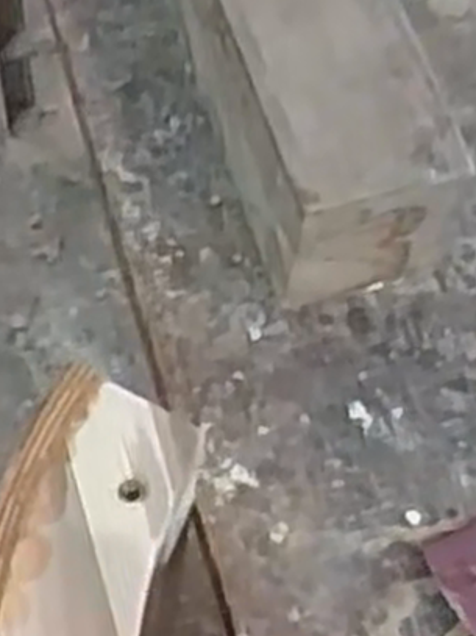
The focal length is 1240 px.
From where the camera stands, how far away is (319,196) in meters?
0.424

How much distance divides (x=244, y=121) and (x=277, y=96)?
2.7cm

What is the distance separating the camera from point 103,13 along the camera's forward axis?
54.7cm

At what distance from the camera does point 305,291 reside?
46.9 cm

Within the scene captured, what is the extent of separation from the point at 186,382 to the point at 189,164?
3.91 inches

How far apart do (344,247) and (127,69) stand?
0.142 m

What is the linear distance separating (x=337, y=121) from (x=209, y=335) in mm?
90

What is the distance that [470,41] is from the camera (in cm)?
55.7

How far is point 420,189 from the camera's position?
43.9cm

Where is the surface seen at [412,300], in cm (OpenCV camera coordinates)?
(6.7, -0.6, 48.4)

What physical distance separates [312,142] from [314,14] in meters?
0.063

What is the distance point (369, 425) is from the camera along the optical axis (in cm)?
45.6

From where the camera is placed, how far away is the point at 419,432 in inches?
18.00

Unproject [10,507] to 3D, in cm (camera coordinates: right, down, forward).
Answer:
(-7.0, 5.8, 37.3)

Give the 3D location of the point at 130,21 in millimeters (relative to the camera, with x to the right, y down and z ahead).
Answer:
(-47, -126, 550)

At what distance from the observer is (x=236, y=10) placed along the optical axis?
468 mm

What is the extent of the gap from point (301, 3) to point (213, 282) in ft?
0.350

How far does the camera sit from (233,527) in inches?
16.89
